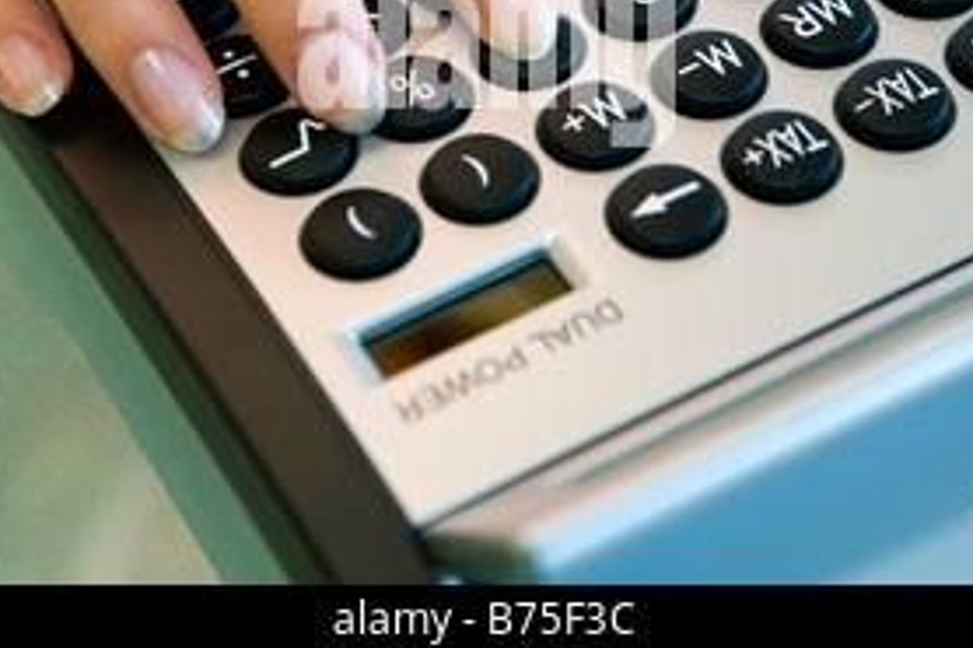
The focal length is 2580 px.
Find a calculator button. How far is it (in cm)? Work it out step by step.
Pixel: (666, 211)
Opposite edges: (607, 211), (726, 215)
Size in pixels = √((726 − 607)² + (215 − 211)²) = 119 px
Physical size ≈ 1.7 cm
Depth = focal length × physical size / size in pixels = 2580 × 1.7 / 119 = 36.9 cm
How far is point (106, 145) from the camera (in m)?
0.381
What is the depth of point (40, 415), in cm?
37.8
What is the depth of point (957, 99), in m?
0.372
